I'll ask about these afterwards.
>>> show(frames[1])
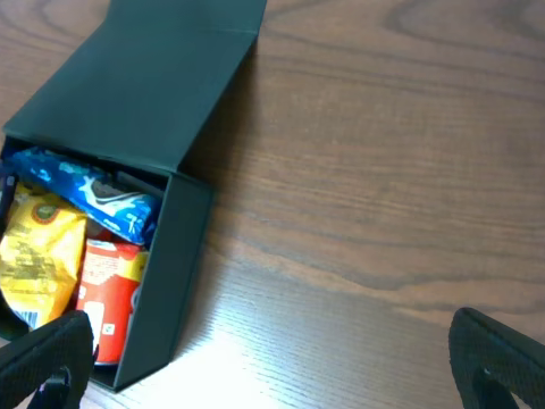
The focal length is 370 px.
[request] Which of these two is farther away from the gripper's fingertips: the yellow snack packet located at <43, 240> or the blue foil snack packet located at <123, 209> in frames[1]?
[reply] yellow snack packet
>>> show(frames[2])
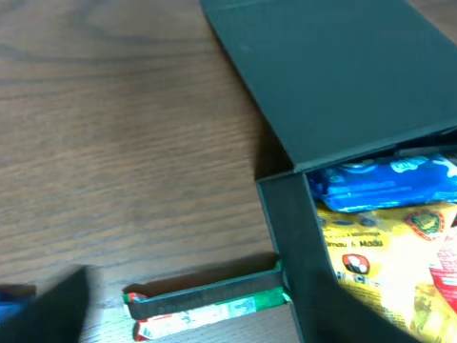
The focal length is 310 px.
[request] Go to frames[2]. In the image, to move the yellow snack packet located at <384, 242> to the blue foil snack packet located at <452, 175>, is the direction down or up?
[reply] up
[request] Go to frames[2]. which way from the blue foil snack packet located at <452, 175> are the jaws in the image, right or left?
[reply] left
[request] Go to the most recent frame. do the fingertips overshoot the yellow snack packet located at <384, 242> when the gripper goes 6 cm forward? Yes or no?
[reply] no
